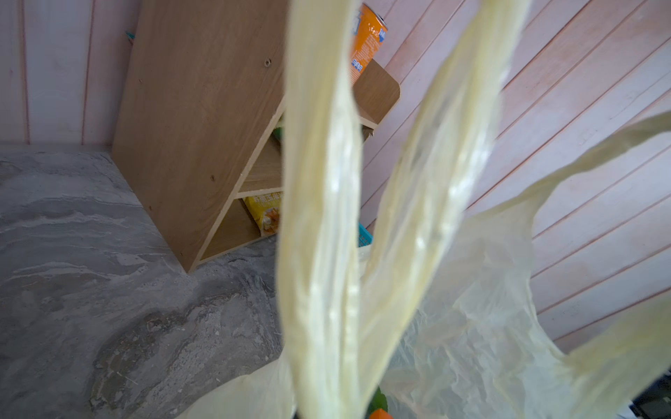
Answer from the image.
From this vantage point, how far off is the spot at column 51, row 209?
32.5 cm
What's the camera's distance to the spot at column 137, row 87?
35.6 cm
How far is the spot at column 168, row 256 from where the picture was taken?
38.4 cm
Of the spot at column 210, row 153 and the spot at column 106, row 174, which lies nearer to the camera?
the spot at column 210, row 153
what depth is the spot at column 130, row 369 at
27.3 cm
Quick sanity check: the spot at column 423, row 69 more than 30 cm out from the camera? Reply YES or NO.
YES
